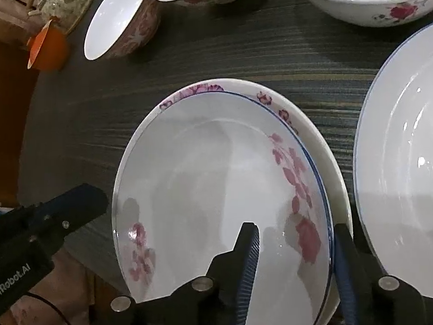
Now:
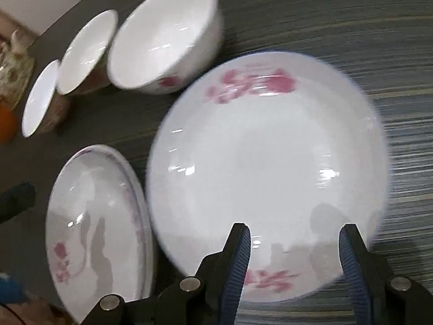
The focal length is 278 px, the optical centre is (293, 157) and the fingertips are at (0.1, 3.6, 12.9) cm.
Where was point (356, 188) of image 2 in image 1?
out of view
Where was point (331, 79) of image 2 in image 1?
out of view
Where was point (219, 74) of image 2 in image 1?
out of view
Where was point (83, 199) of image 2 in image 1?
[196, 152]
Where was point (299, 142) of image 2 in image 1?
out of view
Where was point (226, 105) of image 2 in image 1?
out of view
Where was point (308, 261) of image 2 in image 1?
out of view
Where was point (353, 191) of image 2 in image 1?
out of view
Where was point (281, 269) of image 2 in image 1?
out of view
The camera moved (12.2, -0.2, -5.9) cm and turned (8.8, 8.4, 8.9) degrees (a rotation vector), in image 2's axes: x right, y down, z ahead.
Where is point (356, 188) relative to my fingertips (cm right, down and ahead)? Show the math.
Match in image 1: out of view, so can't triangulate
Depth ≈ 17.3 cm
Right of the camera = (x − centre x) × depth ÷ focal length = (356 − 293) × 17.3 ÷ 278 = 3.9 cm
Down from the camera = (y − centre y) × depth ÷ focal length = (188 − 157) × 17.3 ÷ 278 = 1.9 cm
From the fingertips = (right, down, depth) − fingertips = (3.9, 1.9, 17.3) − (0.1, 3.6, 12.9) = (3.8, -1.7, 4.4) cm
Would the fingertips close on that exact spot? no
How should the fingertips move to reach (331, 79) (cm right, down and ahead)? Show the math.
Match in image 1: out of view, so can't triangulate
Depth ≈ 18.7 cm
Right of the camera ≈ 2.6 cm
Down from the camera ≈ -5.4 cm
From the fingertips = (right, down, depth) − fingertips = (2.6, -5.4, 18.7) − (0.1, 3.6, 12.9) = (2.5, -9.0, 5.8) cm
Would the fingertips close on that exact spot? no
